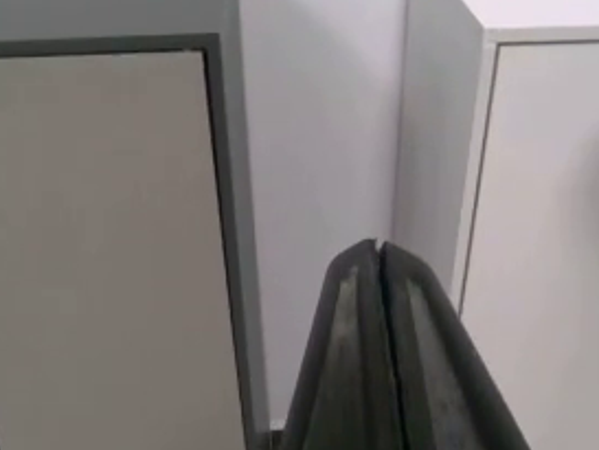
[request] checking depth order, point (371, 25) or point (3, 264) nearer the camera? Use a full sentence.
[reply] Comparing how far point (371, 25) and point (3, 264) are from the camera, the nearer is point (3, 264).
[request] Which lies at a shorter distance from the camera: point (277, 192) or point (60, 119)? Use a full sentence.
[reply] Between point (277, 192) and point (60, 119), the one closer to the camera is point (60, 119).
[request] Point (288, 7) — depth? (Unit: m) Use a full sentence.
[reply] The depth of point (288, 7) is 0.745 m.
[request] What is the distance between the camera and point (393, 124)? (Unit: m) Use a full sentence.
[reply] Point (393, 124) has a depth from the camera of 0.813 m.
[request] Quick check: how far is point (580, 80) from point (288, 7)? (Unit: m) Use a full sentence.
[reply] Between point (580, 80) and point (288, 7), the distance is 0.337 m.
[request] how far away is point (60, 119) from point (371, 25)
(Unit: m) Use a full sentence.
[reply] The real-world distance between point (371, 25) and point (60, 119) is approximately 0.371 m.
[request] How far is point (580, 80) from me, looking through this camera? (Unit: m) Use a full sentence.
[reply] In camera coordinates, point (580, 80) has a depth of 0.506 m.
